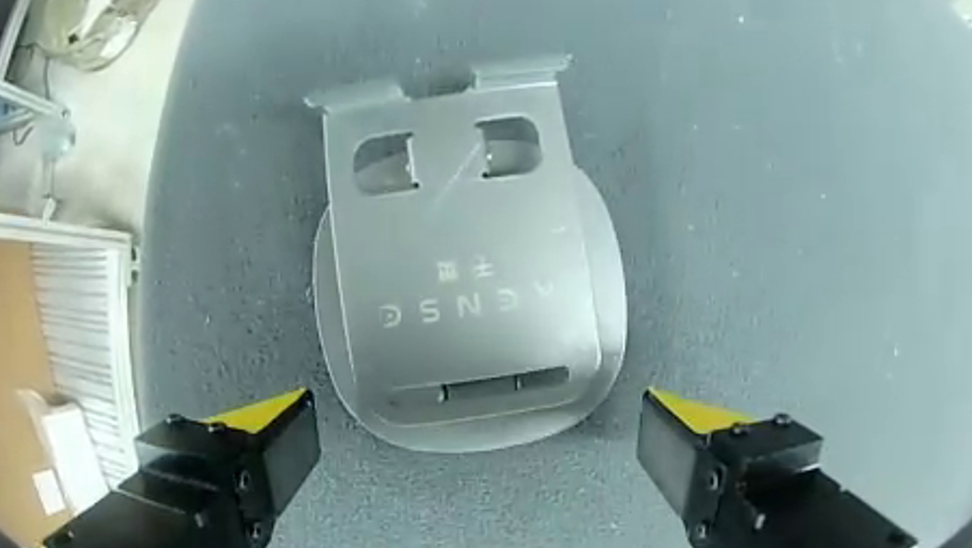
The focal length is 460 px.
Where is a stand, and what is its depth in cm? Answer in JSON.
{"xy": [457, 294], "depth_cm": 10.4}
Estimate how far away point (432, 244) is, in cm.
10.5
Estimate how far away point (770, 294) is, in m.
0.127
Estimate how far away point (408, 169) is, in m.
0.112
